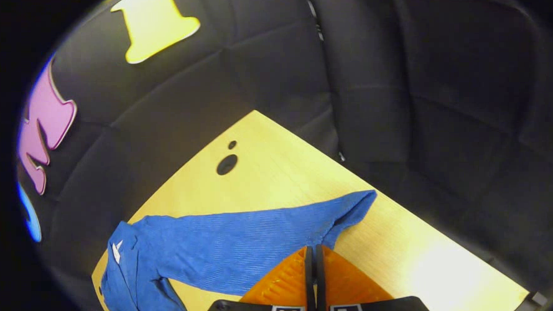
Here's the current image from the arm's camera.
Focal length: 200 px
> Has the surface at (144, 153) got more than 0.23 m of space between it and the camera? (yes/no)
Yes
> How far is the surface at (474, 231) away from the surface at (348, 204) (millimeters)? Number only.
694
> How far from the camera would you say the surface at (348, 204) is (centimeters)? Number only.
19.7
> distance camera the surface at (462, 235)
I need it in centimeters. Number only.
44.4
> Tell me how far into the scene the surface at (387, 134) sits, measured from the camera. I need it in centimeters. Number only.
57.1
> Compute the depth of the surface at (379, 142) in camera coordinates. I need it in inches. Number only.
24.4
